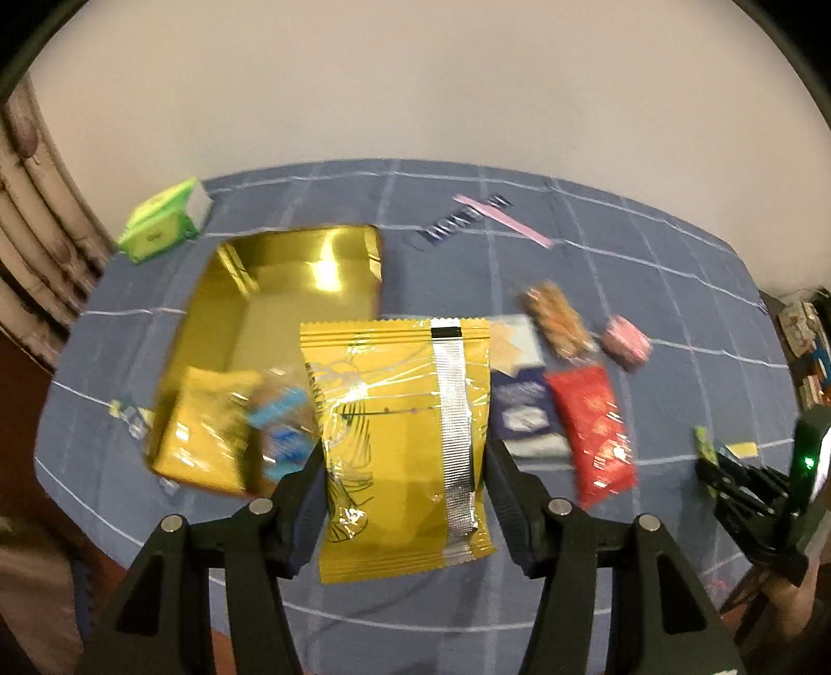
**Question:** I'm about to grab the yellow packet at (400, 441). How wide is it?
(a) 2.0 cm
(b) 5.3 cm
(c) 3.2 cm
**Answer:** (b)

**Question:** depth from camera for the gold tin at (290, 289)
(a) 59.1 cm
(b) 29.8 cm
**Answer:** (b)

**Question:** How distant is the blue-wrapped sweet at (283, 432) from the yellow pack at (202, 436)?
(a) 6.4 cm
(b) 11.2 cm
**Answer:** (a)

